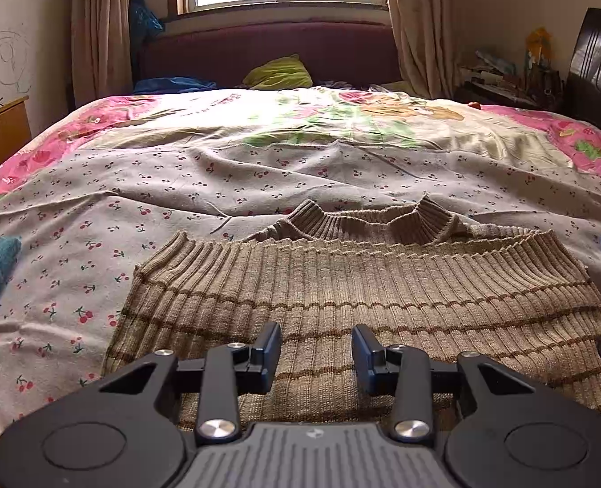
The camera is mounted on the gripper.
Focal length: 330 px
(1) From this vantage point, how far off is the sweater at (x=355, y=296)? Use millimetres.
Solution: 217 mm from the camera.
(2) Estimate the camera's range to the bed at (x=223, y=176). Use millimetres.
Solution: 417 mm or so.
